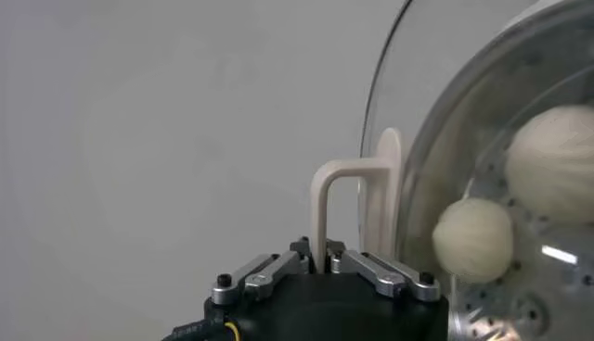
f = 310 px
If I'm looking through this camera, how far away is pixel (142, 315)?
Its depth is about 509 mm.
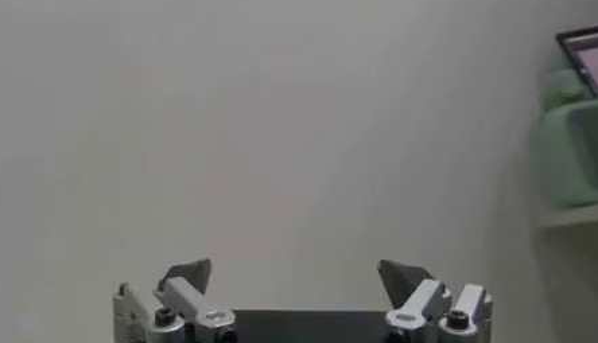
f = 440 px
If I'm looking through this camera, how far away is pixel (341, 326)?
Its depth is about 157 mm.
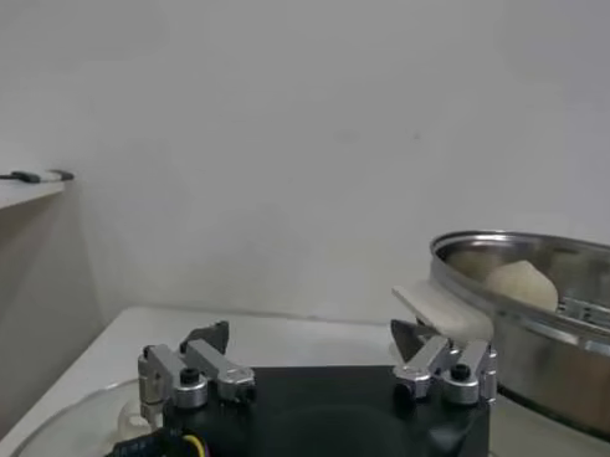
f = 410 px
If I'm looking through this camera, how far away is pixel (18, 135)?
Its depth is about 627 mm.
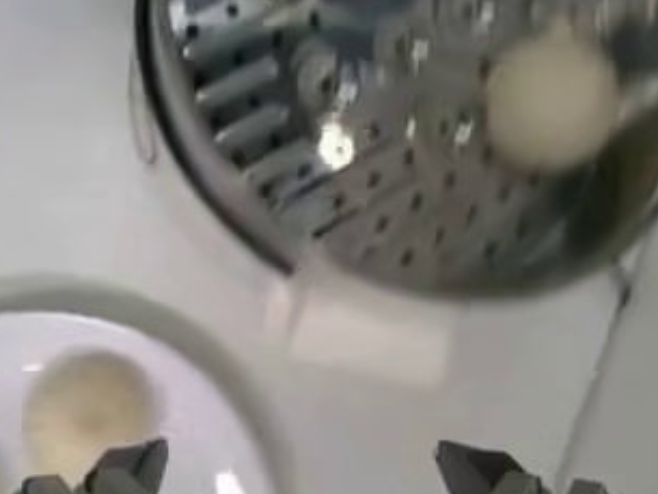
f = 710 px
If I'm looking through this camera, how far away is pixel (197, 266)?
Its depth is about 492 mm.
